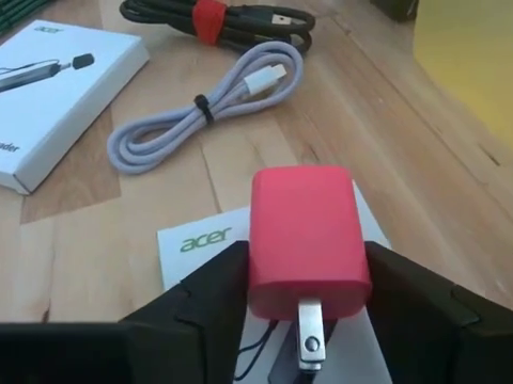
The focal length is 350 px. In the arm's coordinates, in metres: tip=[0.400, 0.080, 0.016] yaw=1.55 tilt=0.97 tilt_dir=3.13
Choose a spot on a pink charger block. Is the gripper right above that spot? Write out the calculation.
Pink charger block: pixel (306, 240)
Where the gripper would land: (305, 252)
Error right in the image ~ -0.001 m
Error up in the image ~ -0.004 m
Image right, in the arm's axes = (cos(yaw), sin(yaw)) = (cos(1.55), sin(1.55)) = (0.021, 1.000)
Image up, in the arm's axes = (-sin(yaw), cos(yaw)) = (-1.000, 0.021)
Move = error right * image right + error up * image up = -0.001 * (0.021, 1.000) + (-0.004) * (-1.000, 0.021) = (0.004, -0.001) m
Target = tip + move = (0.400, 0.080) + (0.004, -0.001) = (0.404, 0.079) m
Distance to move = sqrt(0.004**2 + (-0.001)**2) = 0.004 m
Lined up (within 0.02 m)? 0.004 < 0.02, so yes
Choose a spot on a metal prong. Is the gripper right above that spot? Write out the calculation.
Metal prong: pixel (309, 331)
Where the gripper would land: (305, 252)
Error right in the image ~ 0.000 m
Error up in the image ~ -0.026 m
Image right, in the arm's axes = (cos(yaw), sin(yaw)) = (cos(1.55), sin(1.55)) = (0.021, 1.000)
Image up, in the arm's axes = (-sin(yaw), cos(yaw)) = (-1.000, 0.021)
Move = error right * image right + error up * image up = 0.000 * (0.021, 1.000) + (-0.026) * (-1.000, 0.021) = (0.026, -0.001) m
Target = tip + move = (0.400, 0.080) + (0.026, -0.001) = (0.426, 0.079) m
Distance to move = sqrt(0.026**2 + (-0.001)**2) = 0.026 m
Lined up (within 0.02 m)? 0.026 >= 0.02, so no
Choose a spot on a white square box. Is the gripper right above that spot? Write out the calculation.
White square box: pixel (198, 244)
Where the gripper would land: (305, 252)
Error right in the image ~ -0.039 m
Error up in the image ~ 0.012 m
Image right, in the arm's axes = (cos(yaw), sin(yaw)) = (cos(1.55), sin(1.55)) = (0.021, 1.000)
Image up, in the arm's axes = (-sin(yaw), cos(yaw)) = (-1.000, 0.021)
Move = error right * image right + error up * image up = -0.039 * (0.021, 1.000) + 0.012 * (-1.000, 0.021) = (-0.013, -0.039) m
Target = tip + move = (0.400, 0.080) + (-0.013, -0.039) = (0.387, 0.041) m
Distance to move = sqrt((-0.013)**2 + (-0.039)**2) = 0.041 m
Lined up (within 0.02 m)? 0.041 >= 0.02, so no
